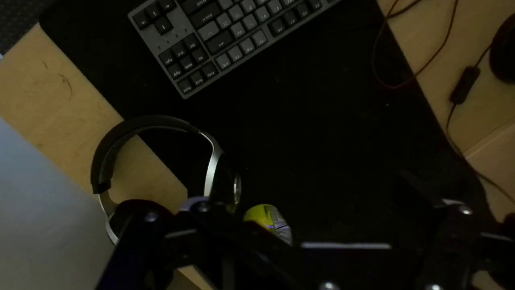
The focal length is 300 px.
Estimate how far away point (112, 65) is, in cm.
41.4
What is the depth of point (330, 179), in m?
0.508
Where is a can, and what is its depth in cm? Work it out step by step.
Pixel: (263, 216)
Endpoints: (249, 208), (291, 229)
Span in pixels = √((291 - 249)² + (229 - 208)²) = 47 px
Physical span ≈ 7.9 cm
Distance from the camera = focal length · physical span / span in pixels = 300 · 7.9 / 47 = 50.4 cm
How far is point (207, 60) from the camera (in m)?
0.400
